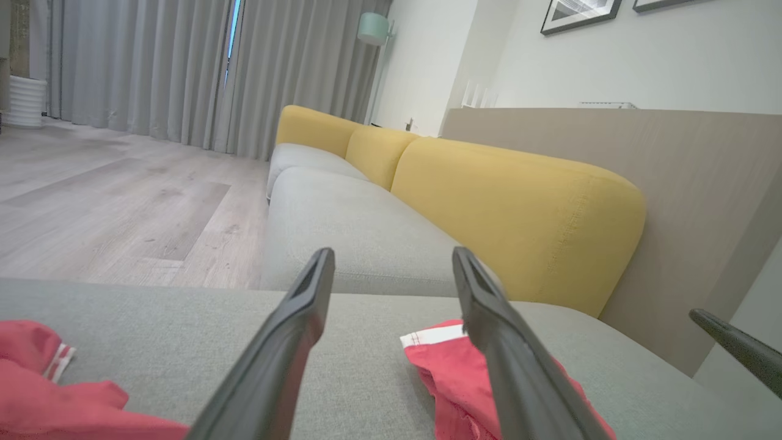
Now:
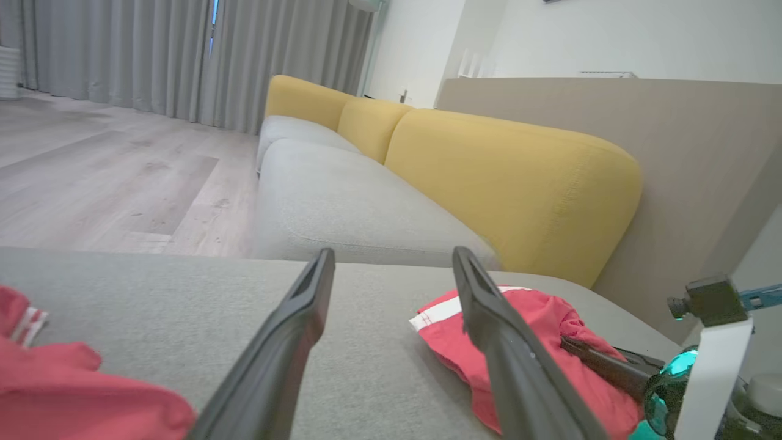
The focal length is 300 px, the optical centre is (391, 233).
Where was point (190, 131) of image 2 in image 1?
[203, 158]
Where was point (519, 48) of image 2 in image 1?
[520, 79]
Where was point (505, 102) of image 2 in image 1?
[508, 132]
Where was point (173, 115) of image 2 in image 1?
[188, 142]
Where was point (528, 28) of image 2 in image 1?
[529, 60]
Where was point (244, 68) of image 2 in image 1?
[256, 98]
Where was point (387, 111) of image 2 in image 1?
[394, 139]
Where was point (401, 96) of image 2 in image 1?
[407, 125]
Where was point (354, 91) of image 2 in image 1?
[362, 120]
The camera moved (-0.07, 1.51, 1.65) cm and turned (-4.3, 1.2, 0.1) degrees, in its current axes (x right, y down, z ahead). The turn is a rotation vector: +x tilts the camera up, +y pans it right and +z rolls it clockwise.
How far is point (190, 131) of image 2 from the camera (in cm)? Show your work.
In image 1: (203, 158)
Lens distortion: small
With the camera's turn undone = (203, 158) rotated by (4.3, -1.2, -0.1) degrees = (190, 133)
Disparity in y = 133 − 131 = 2 px, too small to triangulate
Depth ≈ 251.9 cm
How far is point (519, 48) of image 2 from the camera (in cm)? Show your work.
In image 1: (520, 79)
Lens distortion: small
With the camera's turn undone = (520, 79) rotated by (4.3, -1.2, -0.1) degrees = (518, 51)
Disparity in y = 51 − 48 = 3 px, too small to triangulate
Depth ≈ 163.2 cm
